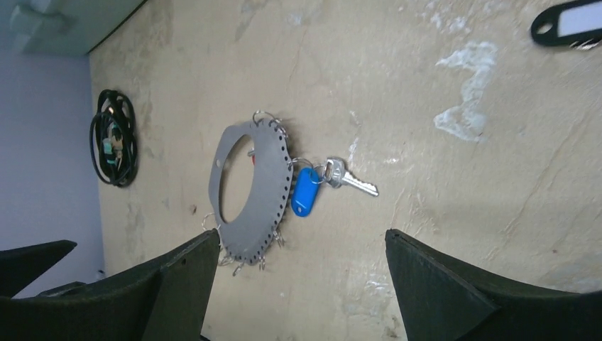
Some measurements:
In this wrist-cam shot, is the small silver key at <337, 177> on the left or the right side of the fingers?
[A] left
[B] right
[B]
Within 1 inch, is the end effector aimed at the blue-tagged key at <308, 177>?
[A] Yes
[B] No
[B]
Estimate the distance between the camera and the small silver key at <337, 177>.
[A] 15.3 inches
[B] 23.6 inches
[C] 36.3 inches
[D] 10.0 inches
[D]
how much further does the gripper need to advance to be level with the blue-tagged key at <308, 177>
[A] 3.8 inches
[B] 2.2 inches
[A]
